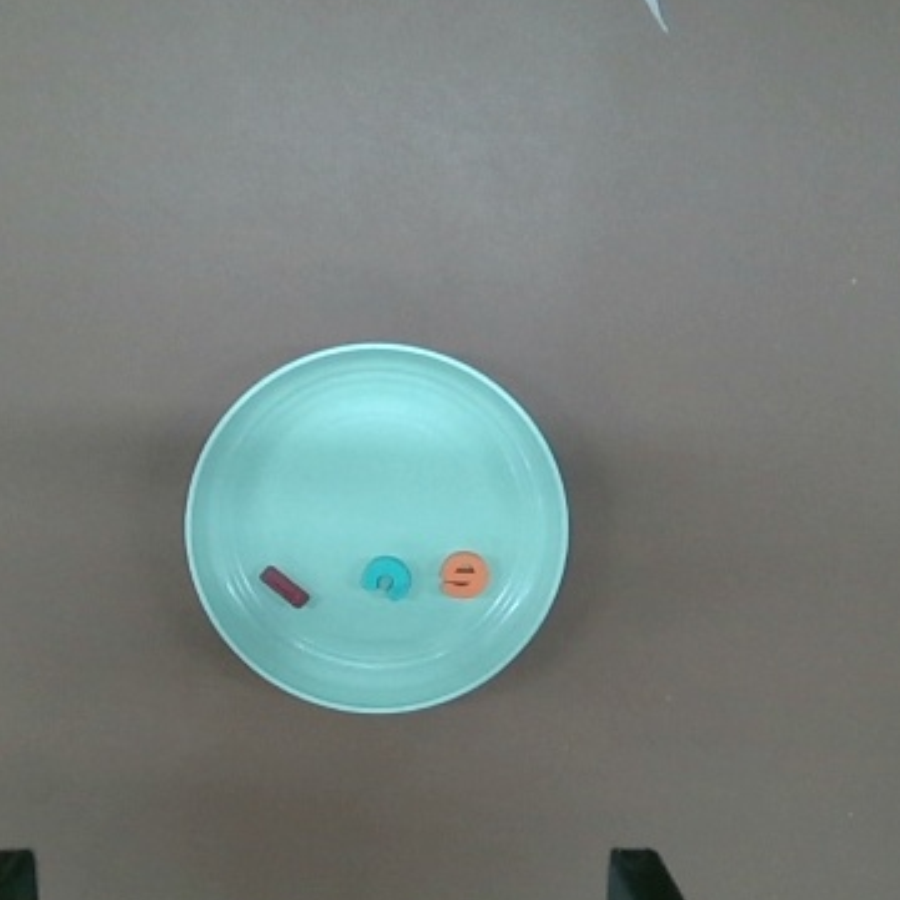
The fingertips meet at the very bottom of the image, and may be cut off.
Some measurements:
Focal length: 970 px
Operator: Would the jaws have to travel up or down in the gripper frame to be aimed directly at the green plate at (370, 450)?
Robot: up
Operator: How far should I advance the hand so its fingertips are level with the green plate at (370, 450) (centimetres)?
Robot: 35.3 cm
